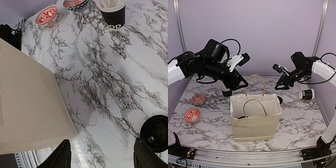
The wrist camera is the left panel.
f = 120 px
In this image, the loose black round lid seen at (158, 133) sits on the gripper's right.
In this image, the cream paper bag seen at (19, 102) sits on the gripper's left.
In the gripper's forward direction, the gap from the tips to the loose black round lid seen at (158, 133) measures 117 millimetres.
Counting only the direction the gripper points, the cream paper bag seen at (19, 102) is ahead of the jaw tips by 77 millimetres.
